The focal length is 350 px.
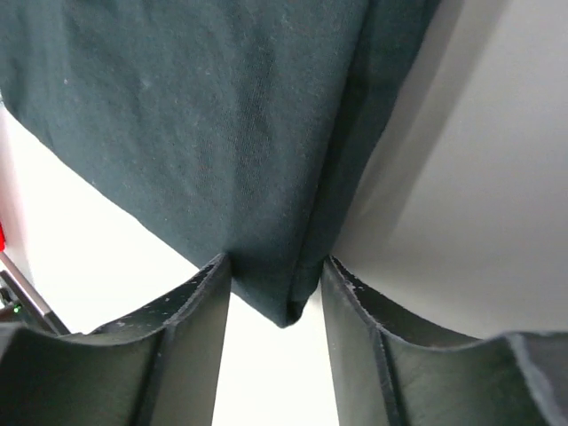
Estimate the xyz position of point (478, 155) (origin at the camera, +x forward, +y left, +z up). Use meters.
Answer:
(0.103, -0.058, 0.018)

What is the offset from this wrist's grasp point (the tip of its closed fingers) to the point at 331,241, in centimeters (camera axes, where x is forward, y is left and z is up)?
(-1.9, -2.1, 1.1)

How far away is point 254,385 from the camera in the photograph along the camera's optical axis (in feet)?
0.716

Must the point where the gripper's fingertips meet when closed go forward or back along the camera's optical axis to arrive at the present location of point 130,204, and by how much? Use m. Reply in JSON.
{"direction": "forward", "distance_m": 0.037}

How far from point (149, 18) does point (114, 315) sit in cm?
27.8

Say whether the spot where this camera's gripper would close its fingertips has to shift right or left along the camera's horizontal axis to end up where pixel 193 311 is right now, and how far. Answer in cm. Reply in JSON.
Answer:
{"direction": "left", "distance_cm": 1.9}

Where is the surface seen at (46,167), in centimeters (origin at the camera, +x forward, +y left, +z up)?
(31.5, 21.8, 4.5)

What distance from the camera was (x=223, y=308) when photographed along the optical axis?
130 mm

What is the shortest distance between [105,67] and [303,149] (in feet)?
0.400

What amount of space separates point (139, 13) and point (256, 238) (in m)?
0.109

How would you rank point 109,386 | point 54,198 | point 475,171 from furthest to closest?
point 54,198
point 475,171
point 109,386

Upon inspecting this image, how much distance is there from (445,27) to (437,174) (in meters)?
0.042

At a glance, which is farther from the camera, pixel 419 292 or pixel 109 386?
pixel 419 292

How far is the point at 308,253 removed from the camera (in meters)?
0.129

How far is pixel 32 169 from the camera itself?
0.339 metres

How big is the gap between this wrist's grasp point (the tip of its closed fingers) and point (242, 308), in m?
0.064

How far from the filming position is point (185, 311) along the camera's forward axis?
8.8cm

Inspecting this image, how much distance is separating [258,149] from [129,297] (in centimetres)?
23.0

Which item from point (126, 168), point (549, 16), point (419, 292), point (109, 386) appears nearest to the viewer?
point (109, 386)

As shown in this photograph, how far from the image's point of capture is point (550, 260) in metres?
0.100

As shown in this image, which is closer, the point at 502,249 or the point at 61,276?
the point at 502,249

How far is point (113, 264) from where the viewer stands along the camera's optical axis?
0.292 meters

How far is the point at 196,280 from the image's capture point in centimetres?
11.3

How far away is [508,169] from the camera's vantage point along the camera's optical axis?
0.099 meters

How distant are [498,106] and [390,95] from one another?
0.030m

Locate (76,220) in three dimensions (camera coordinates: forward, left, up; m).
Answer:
(0.311, 0.187, -0.004)

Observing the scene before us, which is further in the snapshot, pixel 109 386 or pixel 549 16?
pixel 549 16
